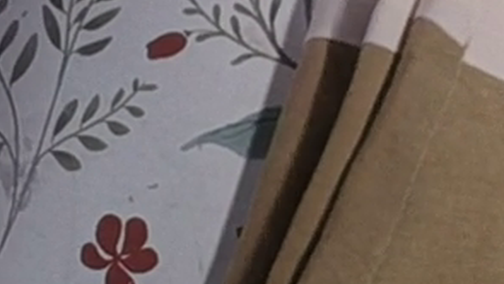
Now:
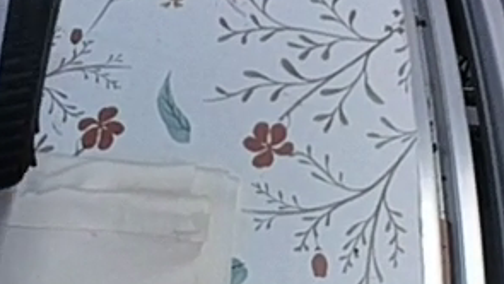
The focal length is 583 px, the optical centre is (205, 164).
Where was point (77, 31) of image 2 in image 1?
out of view
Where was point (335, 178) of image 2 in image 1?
out of view
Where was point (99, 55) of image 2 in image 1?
out of view
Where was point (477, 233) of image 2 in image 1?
out of view
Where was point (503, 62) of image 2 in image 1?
out of view
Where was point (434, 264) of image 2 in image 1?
out of view
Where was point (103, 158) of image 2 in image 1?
out of view
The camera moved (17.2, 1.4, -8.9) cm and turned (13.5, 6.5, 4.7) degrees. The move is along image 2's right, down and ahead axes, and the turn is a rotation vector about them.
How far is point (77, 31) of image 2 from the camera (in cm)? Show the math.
Same point in image 1: out of view, so can't triangulate
Estimated depth ≈ 24.1 cm
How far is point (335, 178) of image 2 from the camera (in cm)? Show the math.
Same point in image 1: out of view, so can't triangulate
Estimated depth ≈ 20.7 cm
